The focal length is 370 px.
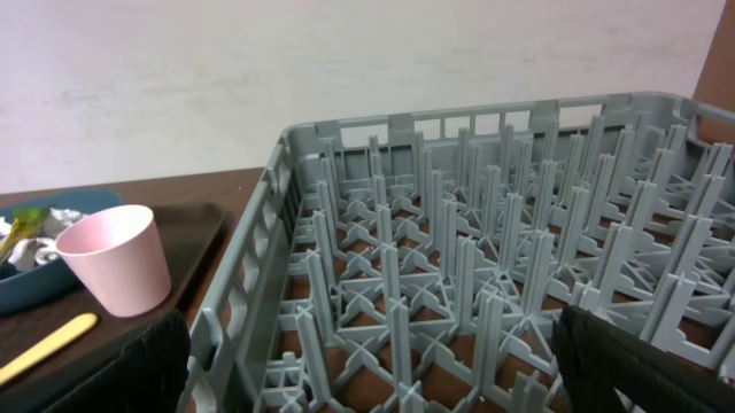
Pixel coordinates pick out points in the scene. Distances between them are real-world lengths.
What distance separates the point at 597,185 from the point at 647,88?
1.176 feet

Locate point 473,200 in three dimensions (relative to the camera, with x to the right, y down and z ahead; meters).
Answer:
(0.124, -0.005, 0.423)

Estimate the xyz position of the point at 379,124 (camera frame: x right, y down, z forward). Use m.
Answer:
(0.020, -0.103, 0.479)

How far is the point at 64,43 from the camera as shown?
51.6 cm

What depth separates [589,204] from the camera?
376 mm

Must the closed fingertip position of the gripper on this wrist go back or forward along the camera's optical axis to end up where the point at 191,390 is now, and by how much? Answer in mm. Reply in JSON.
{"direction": "forward", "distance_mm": 78}

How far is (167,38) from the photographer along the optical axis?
1.700 ft

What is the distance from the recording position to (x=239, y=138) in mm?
596

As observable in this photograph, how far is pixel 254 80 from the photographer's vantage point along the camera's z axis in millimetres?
551

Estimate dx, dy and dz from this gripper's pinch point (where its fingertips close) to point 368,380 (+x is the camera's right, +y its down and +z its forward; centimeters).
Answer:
(0.3, 8.8, 16.4)

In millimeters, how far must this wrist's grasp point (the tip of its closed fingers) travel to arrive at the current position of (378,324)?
215

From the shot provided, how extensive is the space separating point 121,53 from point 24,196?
1.016 ft

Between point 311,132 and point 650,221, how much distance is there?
389 millimetres

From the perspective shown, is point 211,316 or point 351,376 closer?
point 211,316

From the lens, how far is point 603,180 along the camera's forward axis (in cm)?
35.3

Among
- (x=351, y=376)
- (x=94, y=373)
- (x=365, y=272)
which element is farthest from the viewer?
(x=365, y=272)

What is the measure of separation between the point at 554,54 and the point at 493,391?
1.668 ft

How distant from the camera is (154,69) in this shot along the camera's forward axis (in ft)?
1.76

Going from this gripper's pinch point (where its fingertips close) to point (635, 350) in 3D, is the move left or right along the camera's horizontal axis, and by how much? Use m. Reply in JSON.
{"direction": "right", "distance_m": 0.050}

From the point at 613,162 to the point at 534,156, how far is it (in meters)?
0.15

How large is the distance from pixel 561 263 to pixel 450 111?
0.23 metres

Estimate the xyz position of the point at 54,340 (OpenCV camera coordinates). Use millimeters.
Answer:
(-263, 115, 314)

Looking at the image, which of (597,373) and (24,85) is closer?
(597,373)

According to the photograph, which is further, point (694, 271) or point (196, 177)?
point (196, 177)

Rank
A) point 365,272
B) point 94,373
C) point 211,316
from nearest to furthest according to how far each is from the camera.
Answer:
point 94,373 < point 211,316 < point 365,272

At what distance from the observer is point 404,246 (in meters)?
0.40

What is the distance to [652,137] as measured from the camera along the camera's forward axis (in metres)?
0.47
